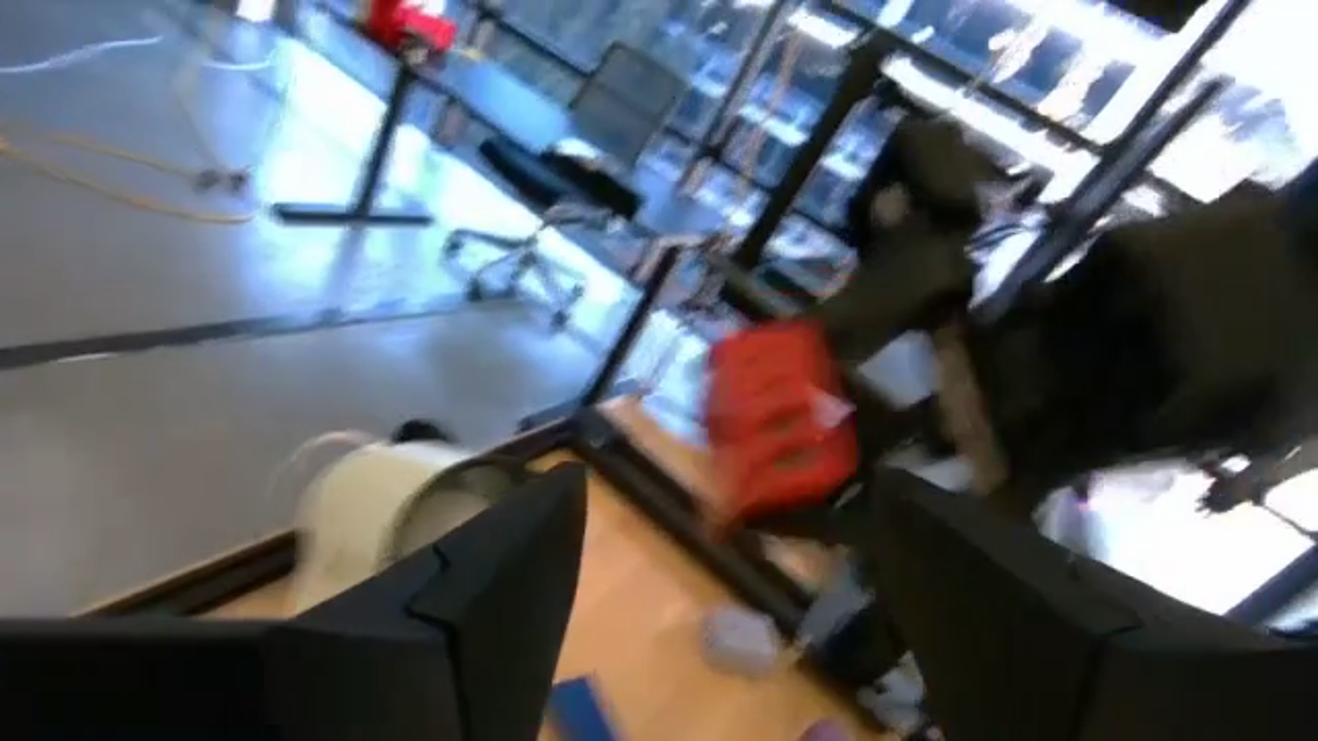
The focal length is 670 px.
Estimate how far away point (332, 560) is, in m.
0.35
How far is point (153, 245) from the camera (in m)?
2.10
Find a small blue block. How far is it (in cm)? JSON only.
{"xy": [579, 707], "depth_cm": 45.1}
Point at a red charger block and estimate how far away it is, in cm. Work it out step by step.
Location: (779, 431)
Edges: (758, 326), (796, 505)
Apparent span = sqrt((796 - 758)^2 + (505 - 326)^2) = 183 px
Real span ≈ 5.1 cm
Depth = focal length * real span / apparent span = 670 * 5.1 / 183 = 18.7 cm
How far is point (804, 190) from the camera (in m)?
1.09
